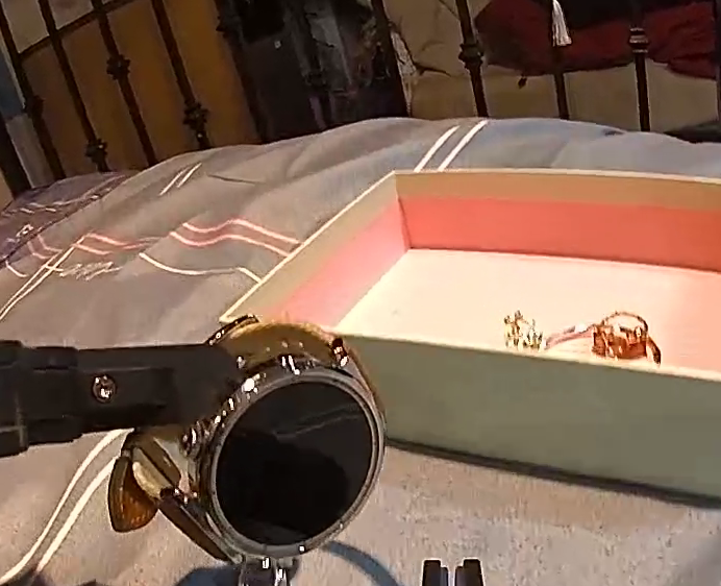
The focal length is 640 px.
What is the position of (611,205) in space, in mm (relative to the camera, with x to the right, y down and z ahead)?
(119, -46, 294)

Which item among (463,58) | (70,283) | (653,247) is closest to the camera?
(653,247)

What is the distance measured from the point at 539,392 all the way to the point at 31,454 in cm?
24.3

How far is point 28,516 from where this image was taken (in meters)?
0.240

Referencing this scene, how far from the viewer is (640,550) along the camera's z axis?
0.529 feet

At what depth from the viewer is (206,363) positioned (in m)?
0.141

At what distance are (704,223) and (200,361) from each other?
23.9 centimetres

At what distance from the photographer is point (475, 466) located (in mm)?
212

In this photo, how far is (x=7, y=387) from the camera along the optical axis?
0.290 feet

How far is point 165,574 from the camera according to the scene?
0.648ft

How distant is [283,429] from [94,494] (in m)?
0.157

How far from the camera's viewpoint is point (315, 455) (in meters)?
0.131

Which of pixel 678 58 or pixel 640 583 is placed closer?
pixel 640 583

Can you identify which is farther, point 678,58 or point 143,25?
point 678,58

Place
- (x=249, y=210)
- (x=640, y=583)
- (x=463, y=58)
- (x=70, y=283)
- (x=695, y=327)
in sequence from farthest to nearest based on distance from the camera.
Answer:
1. (x=463, y=58)
2. (x=70, y=283)
3. (x=249, y=210)
4. (x=695, y=327)
5. (x=640, y=583)

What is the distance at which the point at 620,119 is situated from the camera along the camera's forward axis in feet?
3.987

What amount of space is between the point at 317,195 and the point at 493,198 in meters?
0.154

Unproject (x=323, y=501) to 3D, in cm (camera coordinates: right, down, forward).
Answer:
(-0.8, 4.4, 13.3)

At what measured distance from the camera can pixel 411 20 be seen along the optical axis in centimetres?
147.4

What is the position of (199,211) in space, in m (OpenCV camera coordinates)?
(-0.129, -0.068, 0.502)

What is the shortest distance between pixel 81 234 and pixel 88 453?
0.373 meters

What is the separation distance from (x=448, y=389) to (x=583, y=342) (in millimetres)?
85

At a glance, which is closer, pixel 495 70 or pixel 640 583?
pixel 640 583
